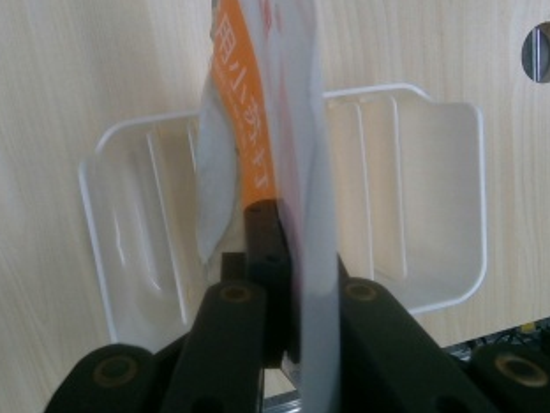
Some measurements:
The spot at column 372, row 32 and the spot at column 369, row 228: which one is nearer to the camera? -> the spot at column 369, row 228
distance from camera to the spot at column 36, row 307? -> ~27.9 cm
From the camera, how far is the spot at column 41, row 18? -> ~24.5 cm
Does the spot at column 6, row 205 fall at a range of less than 10 cm from the camera? Yes or no? -> no
distance from camera to the spot at column 140, row 156? -> ~27.7 cm
